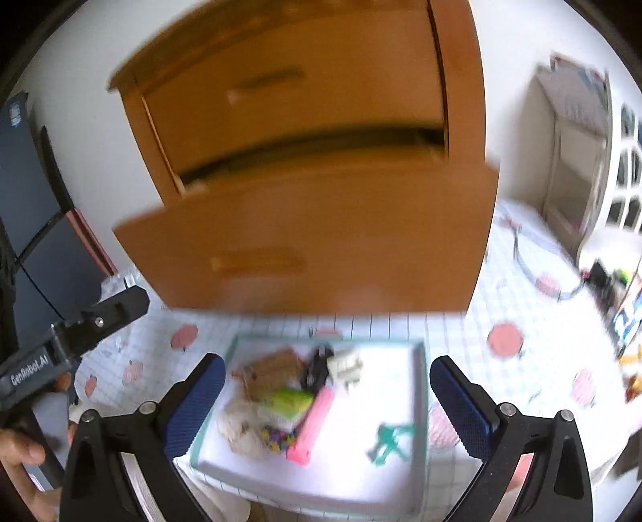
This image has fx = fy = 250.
how far is it point (202,184) to point (437,281)
(Unit: mm) Tell me briefly.
Estimated: 363mm.
Tell me the distance from the viewpoint to point (437,281). (Unit: mm) Tell me briefly.
Its depth is about 187mm.
Order point (310,354) and point (332,490) by distance to the camera: which is closest? Tell me briefly.
Point (332,490) is closer.
How far from point (408,251) is point (469,441), in mm? Tell me briefly.
Around 134mm.
